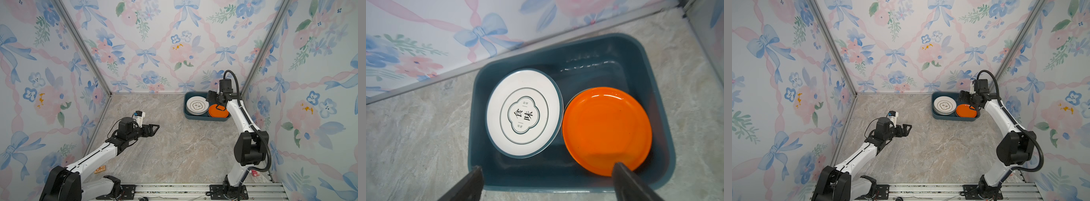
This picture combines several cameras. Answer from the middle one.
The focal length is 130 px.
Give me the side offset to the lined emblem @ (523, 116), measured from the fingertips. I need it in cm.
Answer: 5.8cm to the left.
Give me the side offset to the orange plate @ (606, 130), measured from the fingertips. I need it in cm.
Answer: 11.1cm to the right.
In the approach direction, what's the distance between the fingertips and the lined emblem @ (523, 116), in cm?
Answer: Around 19.3cm.
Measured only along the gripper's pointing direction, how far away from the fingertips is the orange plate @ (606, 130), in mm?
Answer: Around 143mm.
